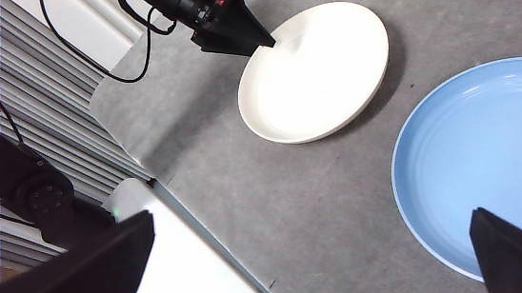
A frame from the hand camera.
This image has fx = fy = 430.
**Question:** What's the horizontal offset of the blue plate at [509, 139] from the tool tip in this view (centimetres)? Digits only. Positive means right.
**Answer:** 16.9

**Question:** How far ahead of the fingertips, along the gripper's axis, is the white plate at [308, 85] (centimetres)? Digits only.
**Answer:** 40.1

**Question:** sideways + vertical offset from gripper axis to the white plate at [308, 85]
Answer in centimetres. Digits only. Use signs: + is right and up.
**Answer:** [-0.5, -7.8]

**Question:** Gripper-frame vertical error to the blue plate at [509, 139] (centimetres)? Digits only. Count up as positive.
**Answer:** -7.8

